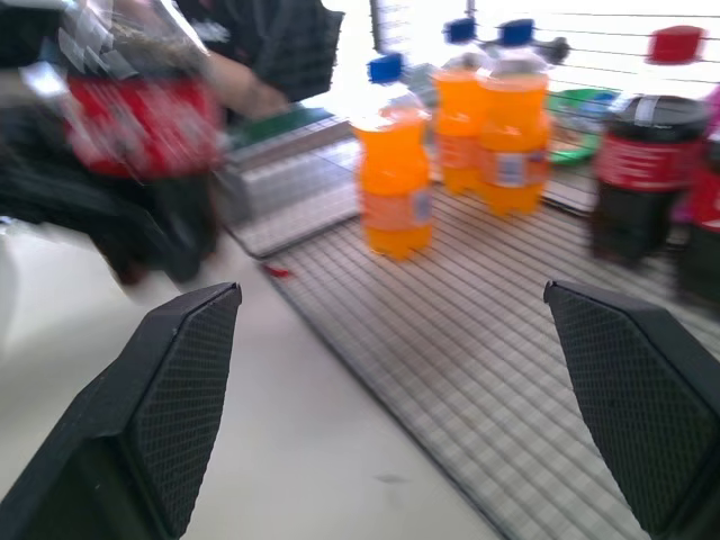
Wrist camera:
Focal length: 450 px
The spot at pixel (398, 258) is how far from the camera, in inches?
14.8in or so.
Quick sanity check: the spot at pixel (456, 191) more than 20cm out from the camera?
Yes.
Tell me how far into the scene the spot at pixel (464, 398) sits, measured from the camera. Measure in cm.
Maybe 26.3cm.
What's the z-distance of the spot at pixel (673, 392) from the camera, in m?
Roughly 0.062m from the viewpoint.
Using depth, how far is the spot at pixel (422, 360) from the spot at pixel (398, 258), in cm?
Looks like 11.0cm.
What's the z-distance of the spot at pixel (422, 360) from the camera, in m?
Around 0.290m.
